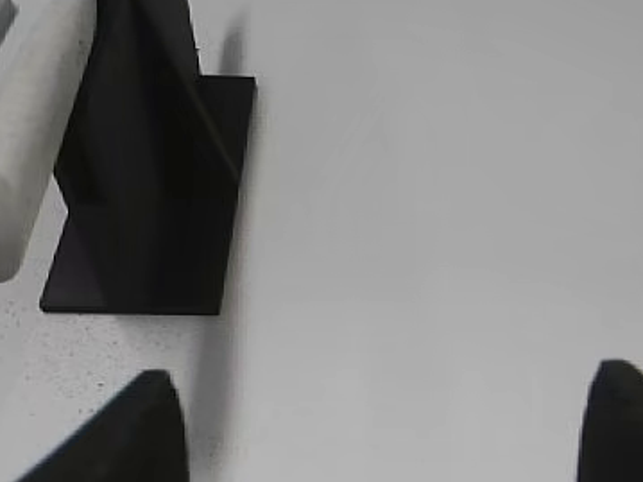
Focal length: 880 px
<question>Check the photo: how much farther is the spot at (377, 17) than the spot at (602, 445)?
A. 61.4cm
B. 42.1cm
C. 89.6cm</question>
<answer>B</answer>
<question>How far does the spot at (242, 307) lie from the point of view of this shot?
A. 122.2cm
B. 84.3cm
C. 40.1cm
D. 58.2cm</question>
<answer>C</answer>
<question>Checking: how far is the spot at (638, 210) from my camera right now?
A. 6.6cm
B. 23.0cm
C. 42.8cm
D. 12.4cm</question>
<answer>C</answer>
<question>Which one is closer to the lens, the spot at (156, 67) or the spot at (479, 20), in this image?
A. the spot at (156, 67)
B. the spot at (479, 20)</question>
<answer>A</answer>
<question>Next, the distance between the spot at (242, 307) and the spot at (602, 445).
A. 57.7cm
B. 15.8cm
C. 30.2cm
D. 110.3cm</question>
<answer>C</answer>
